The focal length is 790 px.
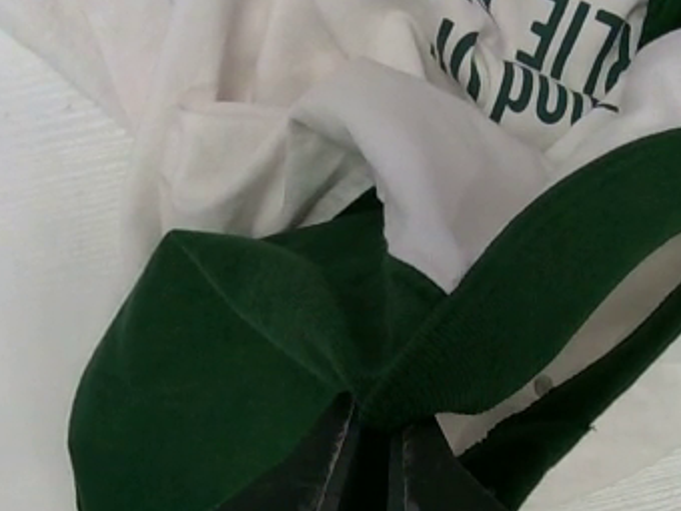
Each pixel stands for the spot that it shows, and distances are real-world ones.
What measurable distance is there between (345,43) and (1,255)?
164 mm

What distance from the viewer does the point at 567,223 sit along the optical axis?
6.15 inches

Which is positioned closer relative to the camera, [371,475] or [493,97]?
[371,475]

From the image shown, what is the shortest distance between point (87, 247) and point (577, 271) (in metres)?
0.228

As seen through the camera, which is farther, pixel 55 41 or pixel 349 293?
pixel 55 41

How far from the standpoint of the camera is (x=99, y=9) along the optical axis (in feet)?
0.990

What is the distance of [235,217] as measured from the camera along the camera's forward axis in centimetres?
29.1

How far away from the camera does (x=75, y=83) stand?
30.9 centimetres

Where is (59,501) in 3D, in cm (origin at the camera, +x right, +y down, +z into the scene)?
(-12.7, 11.2, 35.6)

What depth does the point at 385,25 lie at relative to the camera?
27.7 centimetres

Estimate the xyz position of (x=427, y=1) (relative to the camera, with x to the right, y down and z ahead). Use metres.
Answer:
(0.029, -0.084, 0.264)

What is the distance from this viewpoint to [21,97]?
1.022ft

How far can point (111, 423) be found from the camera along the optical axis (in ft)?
0.889

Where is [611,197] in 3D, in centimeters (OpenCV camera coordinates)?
(5.8, -1.2, 16.3)

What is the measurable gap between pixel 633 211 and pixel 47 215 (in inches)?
9.40

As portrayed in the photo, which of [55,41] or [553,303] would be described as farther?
[55,41]

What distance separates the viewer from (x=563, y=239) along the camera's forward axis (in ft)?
0.506

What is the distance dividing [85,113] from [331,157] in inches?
4.09

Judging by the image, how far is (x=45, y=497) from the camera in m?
0.356

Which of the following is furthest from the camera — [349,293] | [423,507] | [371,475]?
[349,293]

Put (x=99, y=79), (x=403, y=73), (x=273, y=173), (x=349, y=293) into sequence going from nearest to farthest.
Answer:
(x=349, y=293), (x=403, y=73), (x=273, y=173), (x=99, y=79)

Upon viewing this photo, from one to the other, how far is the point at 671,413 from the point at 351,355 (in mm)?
202

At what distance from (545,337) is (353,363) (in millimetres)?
38
